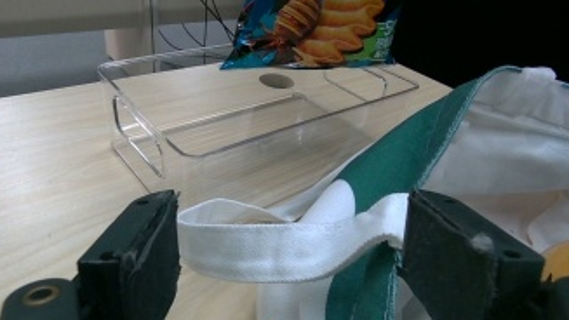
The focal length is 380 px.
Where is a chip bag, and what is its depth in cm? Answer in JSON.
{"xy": [315, 23], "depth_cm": 30.9}
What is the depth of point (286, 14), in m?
0.300
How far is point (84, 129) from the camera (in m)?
0.373
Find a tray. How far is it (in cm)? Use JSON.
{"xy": [187, 112], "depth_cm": 42.4}
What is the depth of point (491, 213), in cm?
28.4
